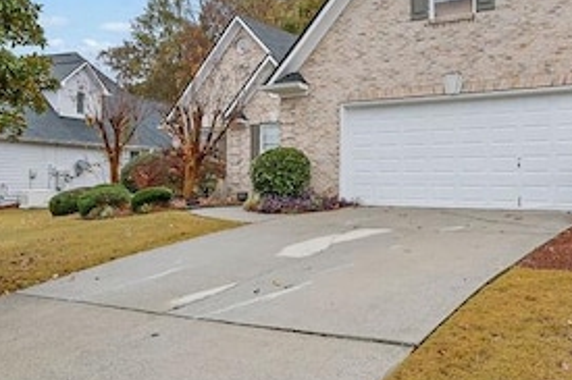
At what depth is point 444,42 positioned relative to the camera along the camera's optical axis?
38.6 feet

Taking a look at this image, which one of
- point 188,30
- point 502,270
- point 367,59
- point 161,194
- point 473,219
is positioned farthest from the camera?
point 188,30

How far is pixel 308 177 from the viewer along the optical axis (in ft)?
44.3

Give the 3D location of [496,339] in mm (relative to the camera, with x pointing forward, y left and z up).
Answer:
(4309, -1542, -1079)

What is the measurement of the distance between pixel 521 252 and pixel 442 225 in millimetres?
2618

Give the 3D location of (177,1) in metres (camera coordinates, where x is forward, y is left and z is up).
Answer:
(37.43, 6.39, 11.66)

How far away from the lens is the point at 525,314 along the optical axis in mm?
4753

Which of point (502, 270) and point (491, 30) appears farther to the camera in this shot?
point (491, 30)

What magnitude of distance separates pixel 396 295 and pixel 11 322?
3625 millimetres

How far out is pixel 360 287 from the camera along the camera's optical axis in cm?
606

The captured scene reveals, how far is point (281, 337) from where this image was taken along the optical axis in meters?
4.91

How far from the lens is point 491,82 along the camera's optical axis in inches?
438

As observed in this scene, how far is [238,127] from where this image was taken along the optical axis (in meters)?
21.6

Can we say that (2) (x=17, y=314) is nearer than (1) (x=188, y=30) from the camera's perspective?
Yes

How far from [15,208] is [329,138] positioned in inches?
622

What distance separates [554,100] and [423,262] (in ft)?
18.5

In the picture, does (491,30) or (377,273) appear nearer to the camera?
(377,273)

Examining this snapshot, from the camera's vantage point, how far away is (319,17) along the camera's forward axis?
44.2 ft

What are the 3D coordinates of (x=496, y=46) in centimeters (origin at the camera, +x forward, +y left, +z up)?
(1113, -408, 277)

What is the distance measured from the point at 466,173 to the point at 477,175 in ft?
0.70

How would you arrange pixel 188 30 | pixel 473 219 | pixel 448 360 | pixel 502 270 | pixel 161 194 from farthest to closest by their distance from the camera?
pixel 188 30 > pixel 161 194 > pixel 473 219 > pixel 502 270 > pixel 448 360

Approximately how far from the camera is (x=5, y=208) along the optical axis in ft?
80.8

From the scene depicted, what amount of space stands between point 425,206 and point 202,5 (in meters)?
27.7
